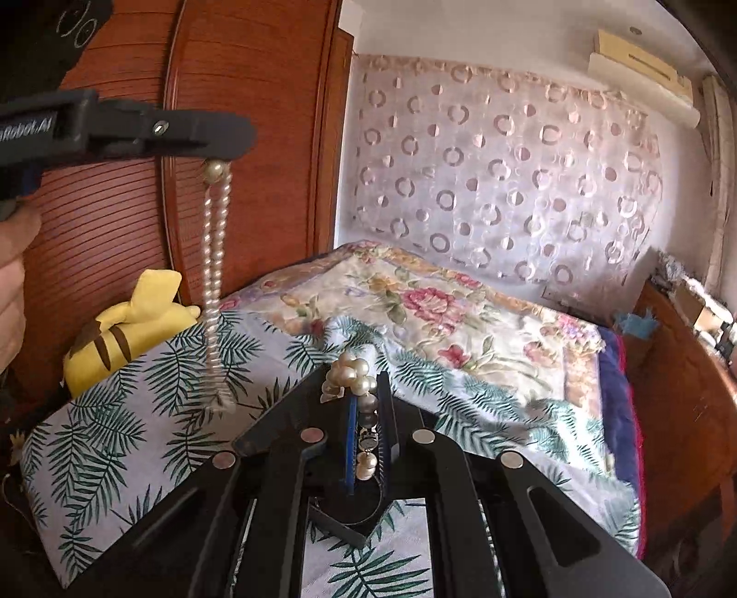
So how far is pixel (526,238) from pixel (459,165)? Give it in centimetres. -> 66.7 cm.
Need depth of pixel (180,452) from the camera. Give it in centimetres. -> 21.4 cm.
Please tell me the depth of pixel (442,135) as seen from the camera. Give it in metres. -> 1.611 m.
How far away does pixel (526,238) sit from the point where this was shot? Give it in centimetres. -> 163.8 cm.
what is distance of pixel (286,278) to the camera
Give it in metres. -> 1.024 m.
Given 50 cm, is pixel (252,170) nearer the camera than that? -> No.
